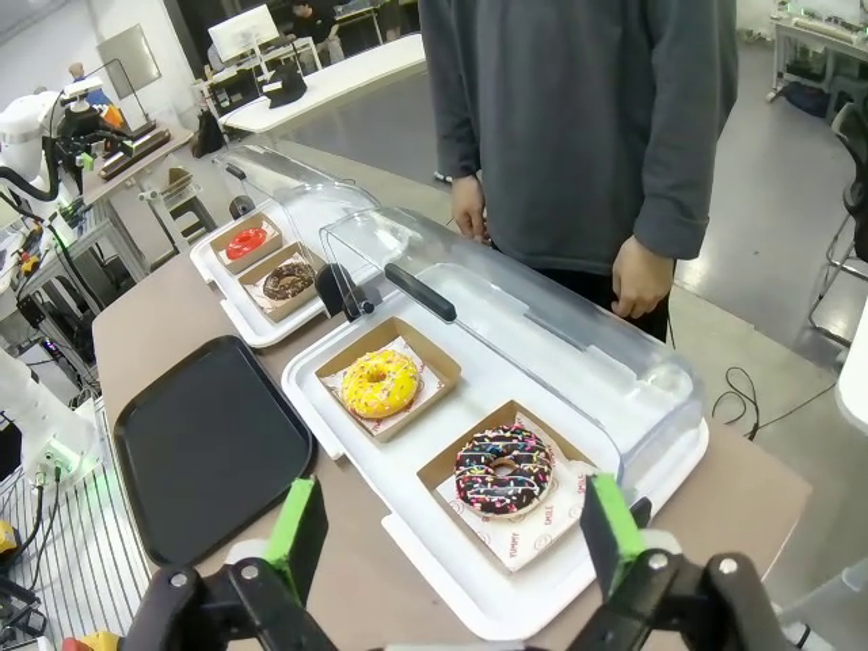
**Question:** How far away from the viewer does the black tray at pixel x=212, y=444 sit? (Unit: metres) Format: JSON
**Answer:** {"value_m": 0.597}

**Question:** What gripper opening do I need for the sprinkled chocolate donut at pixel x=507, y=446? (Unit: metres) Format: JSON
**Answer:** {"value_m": 0.089}

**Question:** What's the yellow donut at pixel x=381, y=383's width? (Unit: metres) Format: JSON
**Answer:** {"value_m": 0.093}

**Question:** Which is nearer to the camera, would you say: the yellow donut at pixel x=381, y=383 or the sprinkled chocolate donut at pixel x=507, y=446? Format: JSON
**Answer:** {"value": "sprinkled chocolate donut"}

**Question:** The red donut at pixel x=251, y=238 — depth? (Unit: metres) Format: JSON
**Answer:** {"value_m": 0.890}

